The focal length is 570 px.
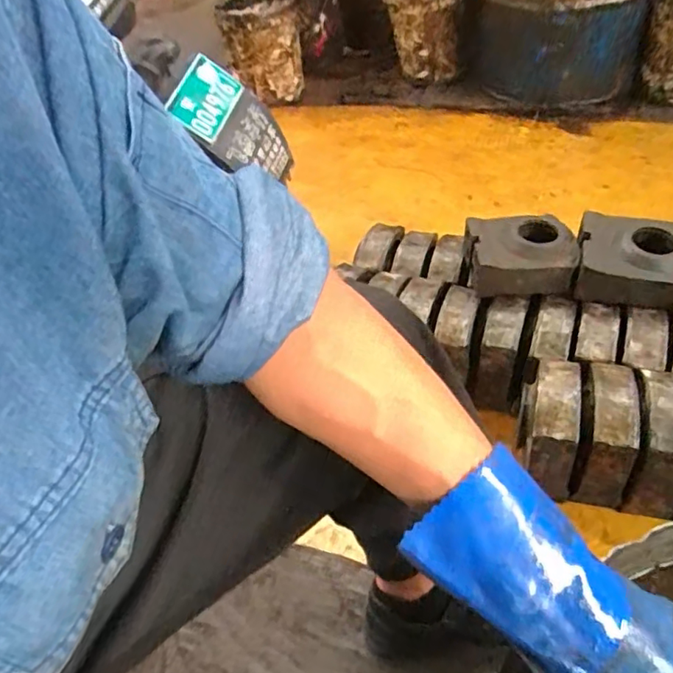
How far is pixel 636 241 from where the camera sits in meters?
0.96

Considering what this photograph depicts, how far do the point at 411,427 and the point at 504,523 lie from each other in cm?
7.4

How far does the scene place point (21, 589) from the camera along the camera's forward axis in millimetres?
228

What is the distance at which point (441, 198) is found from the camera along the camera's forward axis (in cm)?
167.6

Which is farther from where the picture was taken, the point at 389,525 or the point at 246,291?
the point at 389,525

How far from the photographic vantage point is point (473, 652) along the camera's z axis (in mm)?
710

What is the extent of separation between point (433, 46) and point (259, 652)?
2166mm

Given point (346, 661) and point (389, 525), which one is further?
point (346, 661)

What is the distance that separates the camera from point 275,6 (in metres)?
2.47

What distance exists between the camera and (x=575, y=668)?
28.8 cm

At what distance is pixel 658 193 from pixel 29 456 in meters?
1.80

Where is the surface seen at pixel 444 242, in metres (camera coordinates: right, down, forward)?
(0.224, -0.192, 1.156)

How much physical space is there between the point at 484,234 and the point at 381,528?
69.6 centimetres

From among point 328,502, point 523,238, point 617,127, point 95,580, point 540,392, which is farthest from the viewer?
point 617,127

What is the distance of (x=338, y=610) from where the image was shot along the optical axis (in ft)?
2.59

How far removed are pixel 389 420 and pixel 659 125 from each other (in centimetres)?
196.6

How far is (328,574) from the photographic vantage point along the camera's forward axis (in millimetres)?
833

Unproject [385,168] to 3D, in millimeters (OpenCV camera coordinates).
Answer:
(168, -556, 1893)

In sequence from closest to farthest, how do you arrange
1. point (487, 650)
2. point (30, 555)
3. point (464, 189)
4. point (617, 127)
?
1. point (30, 555)
2. point (487, 650)
3. point (464, 189)
4. point (617, 127)

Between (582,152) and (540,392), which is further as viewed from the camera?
(582,152)

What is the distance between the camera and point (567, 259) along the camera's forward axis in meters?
0.95

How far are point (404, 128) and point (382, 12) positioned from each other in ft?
2.01

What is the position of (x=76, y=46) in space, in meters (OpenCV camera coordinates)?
(-0.100, -0.114, 0.235)
